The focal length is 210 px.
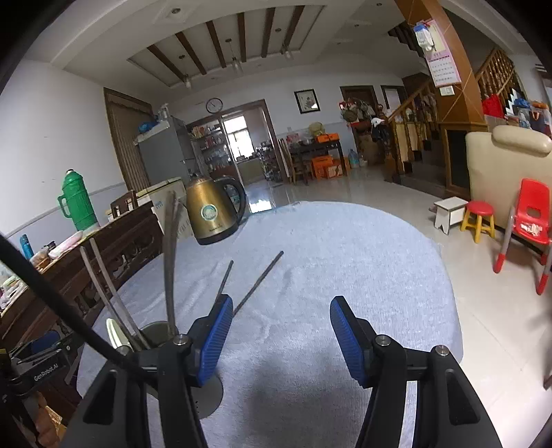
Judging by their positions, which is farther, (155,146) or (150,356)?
(155,146)

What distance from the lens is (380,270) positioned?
321mm

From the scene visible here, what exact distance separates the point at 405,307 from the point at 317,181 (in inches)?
155.93

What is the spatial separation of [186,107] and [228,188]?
4.382 meters

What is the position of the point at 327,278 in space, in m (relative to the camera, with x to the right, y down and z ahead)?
(0.082, 0.060, 0.347)

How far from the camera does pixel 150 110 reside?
2834mm

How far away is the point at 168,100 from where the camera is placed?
317.8 cm

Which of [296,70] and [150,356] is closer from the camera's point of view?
[150,356]

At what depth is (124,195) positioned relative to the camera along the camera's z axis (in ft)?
3.975

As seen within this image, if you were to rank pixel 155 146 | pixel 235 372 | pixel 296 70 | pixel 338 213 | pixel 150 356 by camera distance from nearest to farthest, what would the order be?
1. pixel 150 356
2. pixel 235 372
3. pixel 338 213
4. pixel 155 146
5. pixel 296 70

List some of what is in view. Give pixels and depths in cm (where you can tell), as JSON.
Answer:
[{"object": "holder", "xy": [162, 333], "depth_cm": 18.3}, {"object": "black cable", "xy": [52, 300]}]

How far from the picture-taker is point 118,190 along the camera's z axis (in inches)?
72.38

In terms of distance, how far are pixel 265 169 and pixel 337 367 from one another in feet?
15.908

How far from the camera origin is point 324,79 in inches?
142.00

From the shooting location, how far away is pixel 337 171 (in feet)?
12.850

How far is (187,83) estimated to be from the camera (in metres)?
2.217

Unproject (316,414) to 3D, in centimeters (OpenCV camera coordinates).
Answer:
(3.7, 16.7, 15.2)

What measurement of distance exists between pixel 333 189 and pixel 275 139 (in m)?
1.952
